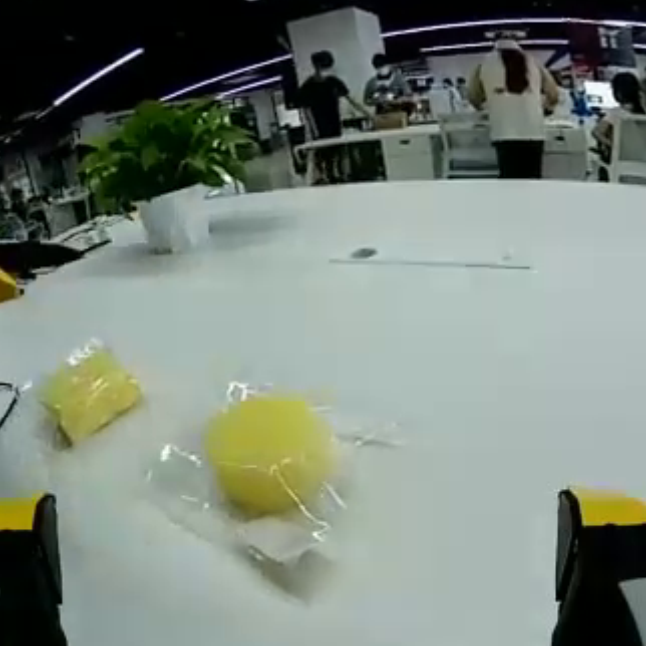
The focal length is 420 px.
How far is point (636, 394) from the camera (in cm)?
25.2
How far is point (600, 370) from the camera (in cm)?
28.9
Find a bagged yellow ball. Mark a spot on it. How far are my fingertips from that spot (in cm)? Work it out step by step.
Where the fingertips would meet: pixel (342, 487), depth ≈ 12.8 cm
Bagged yellow ball: pixel (269, 452), depth ≈ 23.9 cm
Forward = object depth - fingertip depth = 23.9 - 12.8 = 11.1 cm
Right of the fingertips ≈ -3.3 cm
Down from the fingertips ≈ 2.5 cm
Straight-line distance = √(forward² + right² + down²) = √(11.1² + (-3.3)² + 2.5²) = 11.8 cm
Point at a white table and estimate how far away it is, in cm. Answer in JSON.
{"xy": [626, 342], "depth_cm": 31.1}
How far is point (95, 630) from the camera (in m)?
0.17
